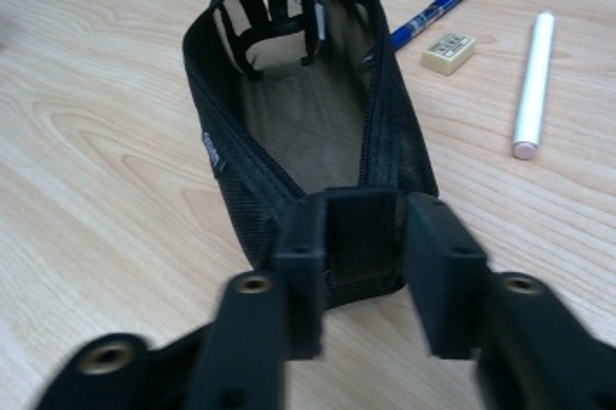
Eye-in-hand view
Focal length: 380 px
Q1. After a quarter turn clockwise of the image, which of the black pouch or the eraser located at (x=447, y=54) lies closer to the right edge?
A1. The eraser

Q2. Once the photo is flipped top to bottom, which side of the frame holds the eraser, right or left?
A2. Right

Q3. If you swept your eyes up from the bottom edge of the picture, which of the eraser or the black pouch would you come to first?
A3. The black pouch

Q4. Does the left half of the photo contain less or more of the eraser than the right half?
A4. Less

